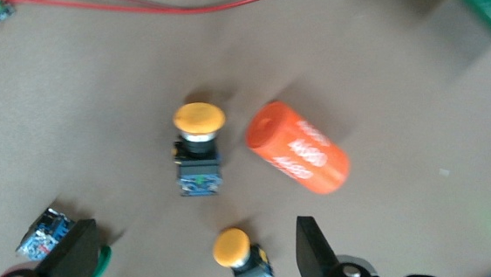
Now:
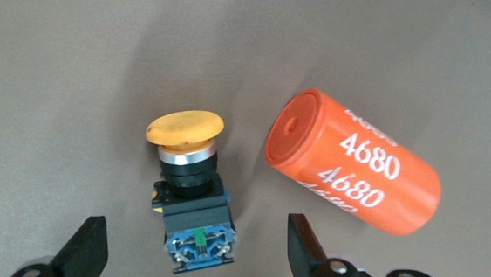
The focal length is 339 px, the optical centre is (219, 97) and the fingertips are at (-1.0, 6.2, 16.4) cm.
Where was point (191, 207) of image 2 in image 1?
[196, 163]
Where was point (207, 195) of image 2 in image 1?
[207, 158]
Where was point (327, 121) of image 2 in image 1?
[286, 130]
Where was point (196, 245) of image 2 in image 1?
[196, 183]
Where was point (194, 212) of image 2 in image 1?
[197, 166]
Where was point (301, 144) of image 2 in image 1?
[268, 139]
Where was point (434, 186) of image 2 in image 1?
[345, 170]
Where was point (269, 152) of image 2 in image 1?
[248, 138]
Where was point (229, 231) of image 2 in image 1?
[218, 178]
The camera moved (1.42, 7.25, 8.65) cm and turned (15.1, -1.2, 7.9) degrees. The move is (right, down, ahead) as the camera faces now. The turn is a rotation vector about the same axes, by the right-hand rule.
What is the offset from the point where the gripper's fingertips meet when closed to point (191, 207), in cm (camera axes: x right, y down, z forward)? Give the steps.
Same point in image 1: (196, 163)
Lens distortion: small
Corrected for the turn = (196, 163) rotated by (-15.1, 1.2, -7.9) degrees = (218, 265)
Disparity in y = 265 - 207 = 58 px
Pixels from centre = 265 - 97 = 168 px
Depth = (focal length · move down - pixels from centre · move ahead) / disparity = (339 · 7.25 - 168 · 8.65) / 58 = (2457.75 - 1453.2) / 58 = 1004.55 / 58 = 17.3 cm
Right of the camera = (x - centre x) · depth / focal length = (191 - 219) · 17.3 / 339 = -1.4 cm
Down from the camera = (y - centre y) · depth / focal length = (207 - 97) · 17.3 / 339 = 5.6 cm
Offset = (right, down, depth) - fingertips = (-1.4, 5.6, 17.3) - (-1.0, 6.2, 16.4) = (-0.4, -0.6, 0.9) cm
If I closed now, would that point be between the fingertips? maybe
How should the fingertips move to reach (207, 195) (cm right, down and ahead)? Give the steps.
Same point in image 1: (207, 158)
Lens distortion: small
Corrected for the turn = (207, 158) rotated by (-15.1, 1.2, -7.9) degrees = (229, 258)
Disparity in y = 258 - 195 = 63 px
Pixels from centre = 258 - 97 = 161 px
Depth = (focal length · move down - pixels from centre · move ahead) / disparity = (339 · 7.25 - 161 · 8.65) / 63 = (2457.75 - 1392.65) / 63 = 1065.1 / 63 = 16.9 cm
Right of the camera = (x - centre x) · depth / focal length = (207 - 219) · 16.9 / 339 = -0.6 cm
Down from the camera = (y - centre y) · depth / focal length = (195 - 97) · 16.9 / 339 = 4.9 cm
Offset = (right, down, depth) - fingertips = (-0.6, 4.9, 16.9) - (-1.0, 6.2, 16.4) = (0.4, -1.3, 0.5) cm
If I closed now, would that point be between the fingertips? maybe
